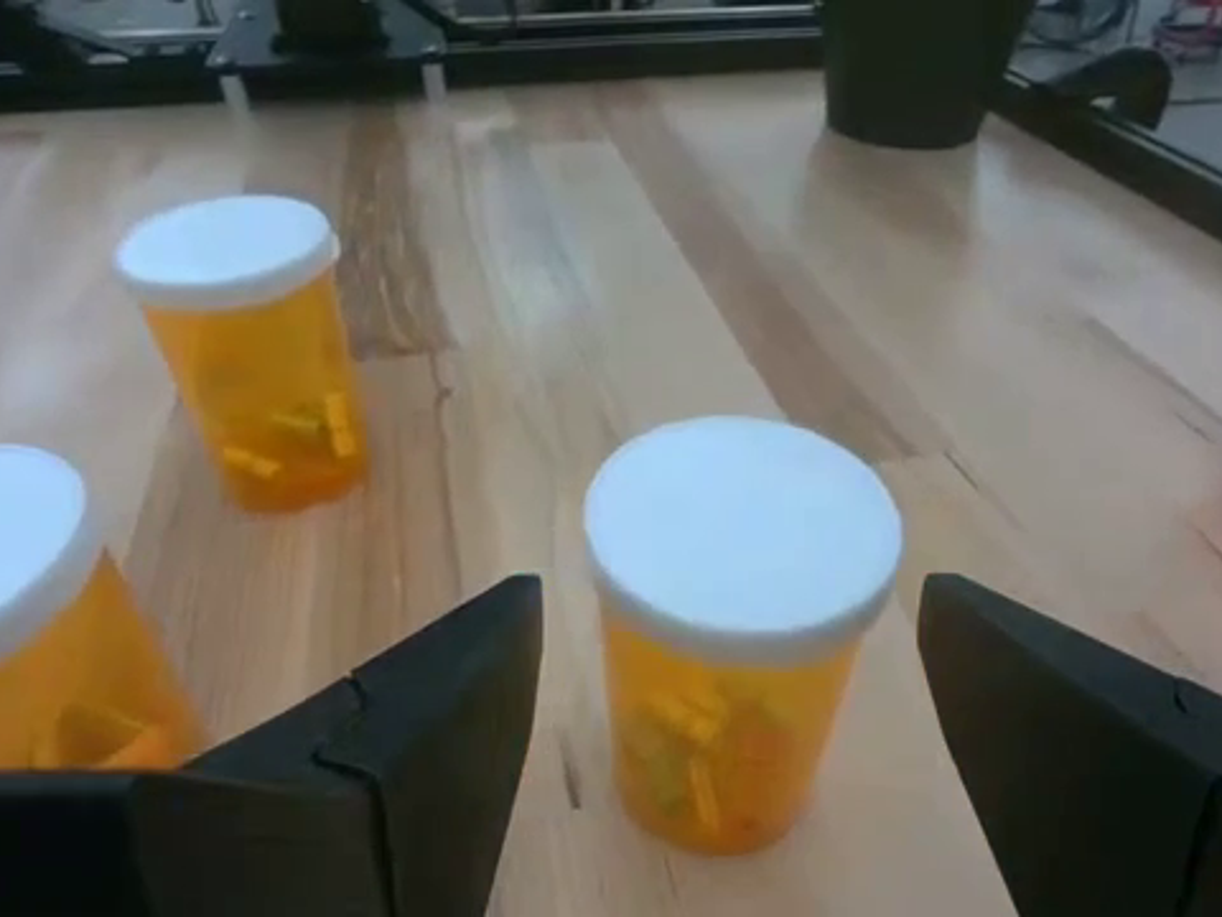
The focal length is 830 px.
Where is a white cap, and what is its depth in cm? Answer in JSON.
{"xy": [739, 513], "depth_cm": 11.8}
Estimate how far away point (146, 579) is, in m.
0.193
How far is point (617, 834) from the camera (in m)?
0.149
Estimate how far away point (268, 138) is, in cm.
41.7
